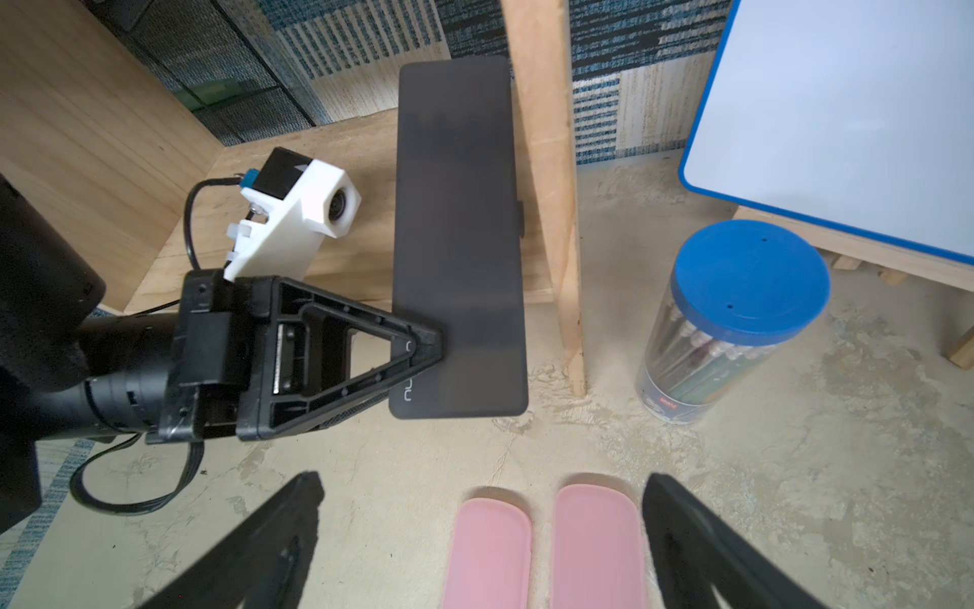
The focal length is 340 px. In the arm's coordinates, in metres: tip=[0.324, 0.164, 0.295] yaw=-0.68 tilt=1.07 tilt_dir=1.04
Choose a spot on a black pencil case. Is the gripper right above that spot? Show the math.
Black pencil case: at (458, 237)
Going straight down, the gripper lands at: (561, 533)
Gap right in the image ≈ -0.023 m
Gap up in the image ≈ 0.124 m
Image right, in the arm's axes = (cos(yaw), sin(yaw)) = (cos(-0.68), sin(-0.68)) = (0.778, -0.629)
Image up, in the arm's axes = (-sin(yaw), cos(yaw)) = (0.629, 0.778)
Move = gap right * image right + gap up * image up = -0.023 * (0.778, -0.629) + 0.124 * (0.629, 0.778) = (0.060, 0.111) m
Target = tip + move = (0.324, 0.164) + (0.060, 0.111) = (0.384, 0.275) m
Distance to move = sqrt(0.060^2 + 0.111^2) = 0.126 m
Lined up (within 0.02 m)? 0.126 >= 0.02, so no
